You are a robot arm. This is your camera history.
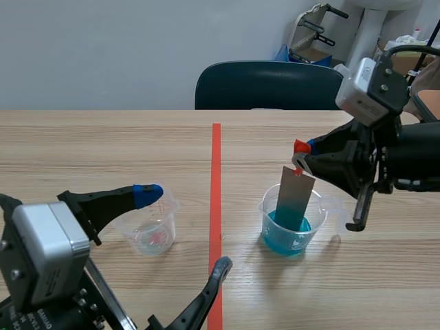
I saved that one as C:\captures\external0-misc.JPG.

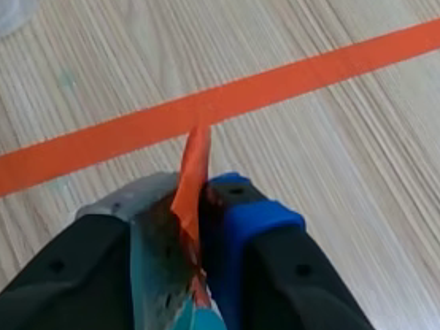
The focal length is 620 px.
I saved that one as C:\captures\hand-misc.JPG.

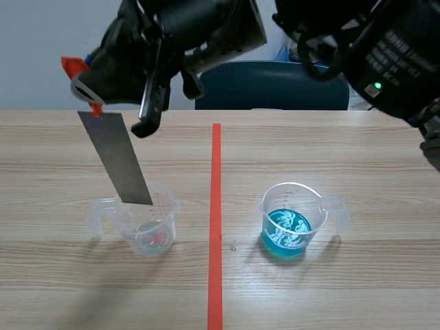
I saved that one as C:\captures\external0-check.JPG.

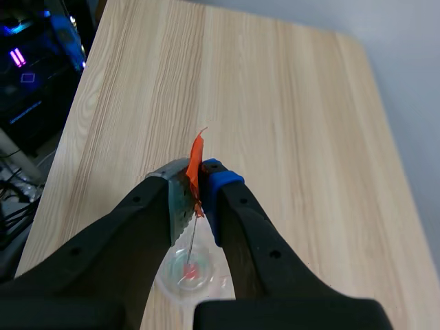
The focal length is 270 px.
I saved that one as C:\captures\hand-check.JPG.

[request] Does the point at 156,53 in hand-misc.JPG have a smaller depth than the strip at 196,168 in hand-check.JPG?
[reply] No
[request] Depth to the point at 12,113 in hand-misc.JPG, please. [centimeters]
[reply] 30.9
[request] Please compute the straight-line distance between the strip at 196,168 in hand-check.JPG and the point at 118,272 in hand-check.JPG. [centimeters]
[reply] 5.9
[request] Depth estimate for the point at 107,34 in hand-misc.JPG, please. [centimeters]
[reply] 33.7
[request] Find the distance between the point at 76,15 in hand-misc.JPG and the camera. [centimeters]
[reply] 33.9
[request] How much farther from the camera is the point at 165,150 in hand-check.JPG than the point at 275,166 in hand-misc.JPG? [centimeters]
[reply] 10.6
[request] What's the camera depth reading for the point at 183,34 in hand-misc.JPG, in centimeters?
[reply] 34.7
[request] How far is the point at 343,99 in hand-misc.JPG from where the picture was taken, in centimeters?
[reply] 34.9
